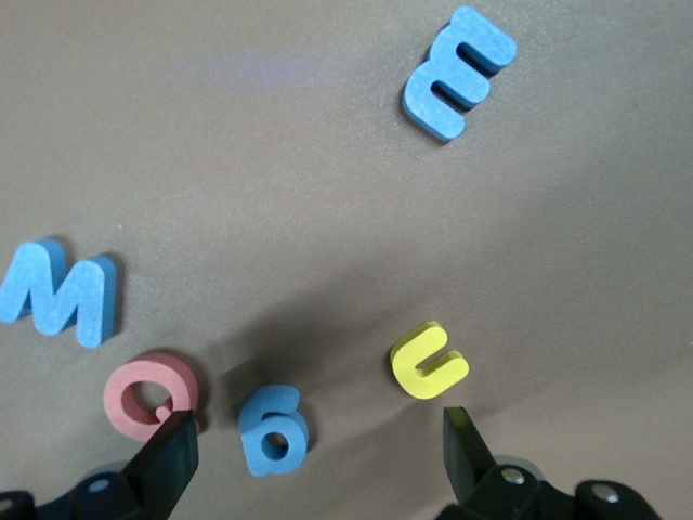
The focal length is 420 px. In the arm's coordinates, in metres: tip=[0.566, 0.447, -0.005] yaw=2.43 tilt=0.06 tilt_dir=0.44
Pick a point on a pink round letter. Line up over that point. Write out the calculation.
Pink round letter: pixel (152, 391)
Going straight down, the gripper lands at: (321, 414)
Offset right in the picture ≈ -0.064 m
Offset up in the picture ≈ 0.012 m
Picture right, in the arm's axes = (cos(yaw), sin(yaw)) = (cos(2.43), sin(2.43)) = (-0.757, 0.653)
Picture up, in the arm's axes = (-sin(yaw), cos(yaw)) = (-0.653, -0.757)
Move = offset right · picture right + offset up · picture up = -0.064 · (-0.757, 0.653) + 0.012 · (-0.653, -0.757) = (0.041, -0.051) m
Target = tip + move = (0.566, 0.447) + (0.041, -0.051) = (0.607, 0.396) m
Length of the move = √(0.041² + (-0.051)²) = 0.065 m
Lined up to begin with (within 0.02 m)? 0.065 ≥ 0.02, so no
